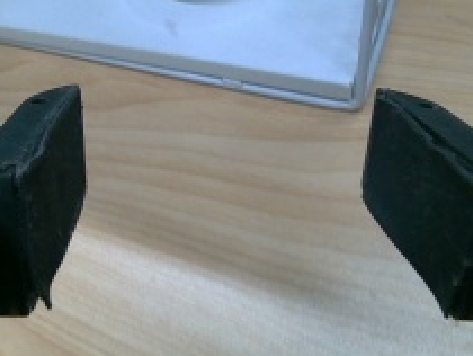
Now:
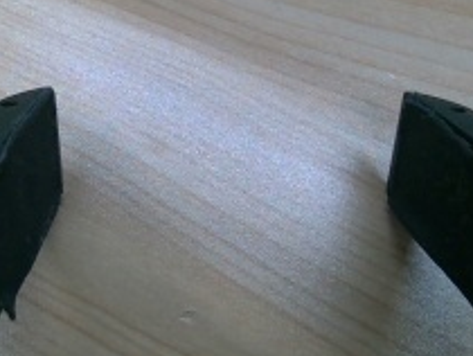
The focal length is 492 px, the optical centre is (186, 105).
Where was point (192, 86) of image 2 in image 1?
[224, 314]
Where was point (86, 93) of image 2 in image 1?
[149, 324]
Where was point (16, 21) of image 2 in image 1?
[99, 269]
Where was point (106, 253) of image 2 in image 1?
out of view
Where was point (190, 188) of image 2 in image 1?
out of view
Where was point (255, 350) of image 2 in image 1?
out of view
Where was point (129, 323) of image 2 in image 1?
out of view
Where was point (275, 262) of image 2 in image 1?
out of view
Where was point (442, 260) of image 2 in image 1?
on the gripper
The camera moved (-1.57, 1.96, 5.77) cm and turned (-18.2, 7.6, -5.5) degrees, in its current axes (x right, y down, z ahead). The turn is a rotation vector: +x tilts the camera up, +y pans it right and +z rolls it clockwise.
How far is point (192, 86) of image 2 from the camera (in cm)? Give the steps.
In image 1: (224, 314)
Lens distortion: small
Corrected for the turn = (224, 314) rotated by (18.2, -7.6, 5.5) degrees = (146, 146)
Parallax in y = 146 - 86 = 60 px
Pixels from centre = 146 - 105 = 41 px
Depth = (focal length * move down - pixels from centre * move ahead) / parallax = (492 * 1.96 - 41 * 5.77) / 60 = (964.32 - 236.57) / 60 = 727.75 / 60 = 12.1 cm
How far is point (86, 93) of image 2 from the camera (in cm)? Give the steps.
In image 1: (149, 324)
Lens distortion: small
Corrected for the turn = (149, 324) rotated by (18.2, -7.6, 5.5) degrees = (75, 150)
Parallax in y = 150 - 93 = 57 px
Pixels from centre = 150 - 105 = 45 px
Depth = (focal length * move down - pixels from centre * move ahead) / parallax = (492 * 1.96 - 45 * 5.77) / 57 = (964.32 - 259.65) / 57 = 704.67 / 57 = 12.4 cm
